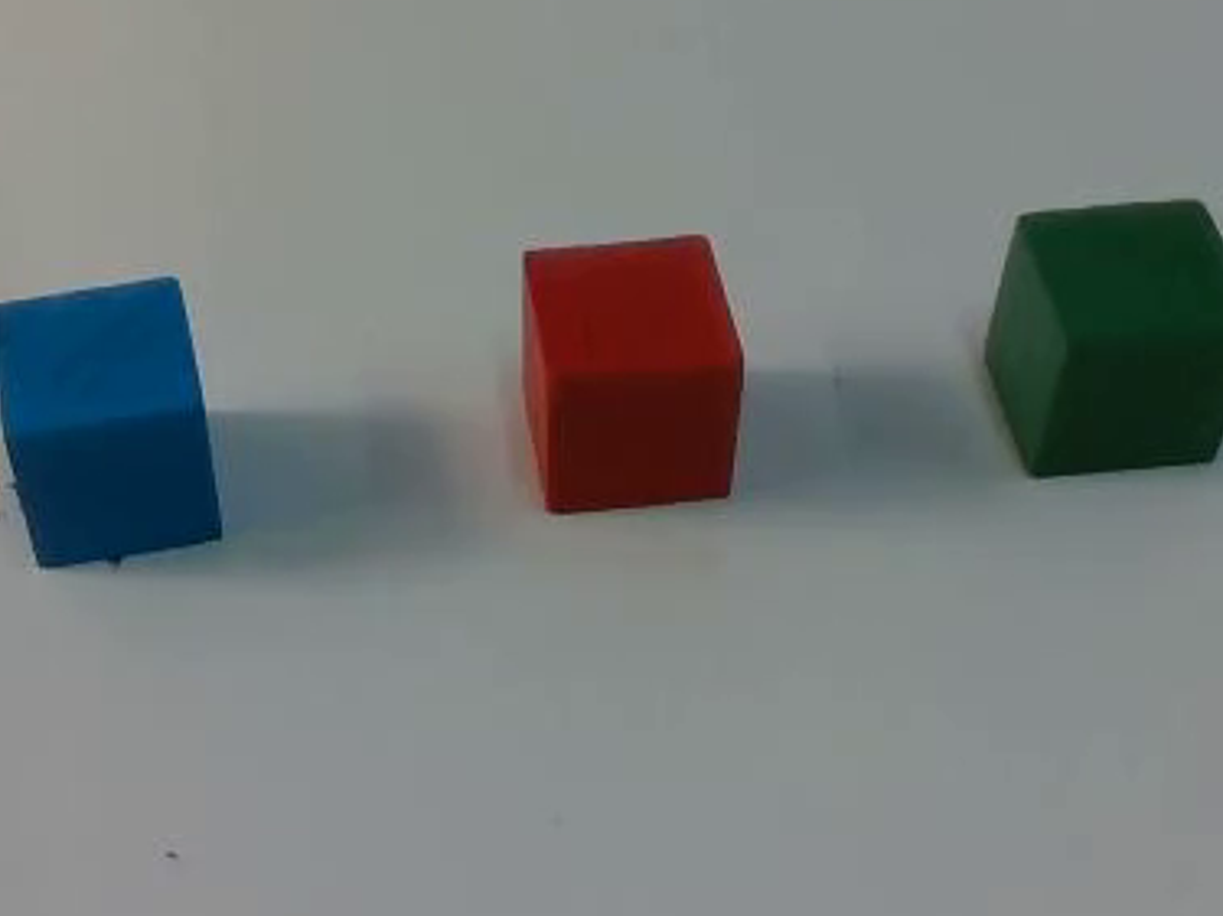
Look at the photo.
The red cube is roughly 5.7 cm across.
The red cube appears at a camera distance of 49.1 cm.
